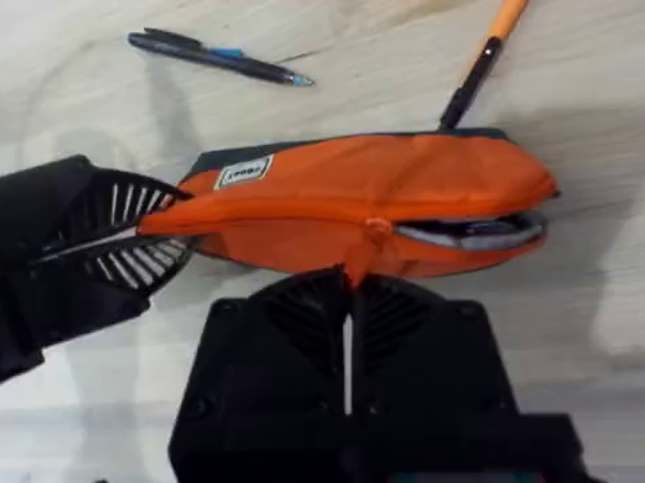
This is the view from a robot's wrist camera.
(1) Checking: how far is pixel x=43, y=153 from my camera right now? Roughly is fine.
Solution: 16 inches
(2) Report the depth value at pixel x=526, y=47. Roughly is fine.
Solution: 11 inches
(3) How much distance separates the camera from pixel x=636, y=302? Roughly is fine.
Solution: 11 inches
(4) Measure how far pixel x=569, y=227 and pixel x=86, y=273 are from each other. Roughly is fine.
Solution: 10 inches
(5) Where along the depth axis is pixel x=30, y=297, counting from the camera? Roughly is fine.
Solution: 10 inches
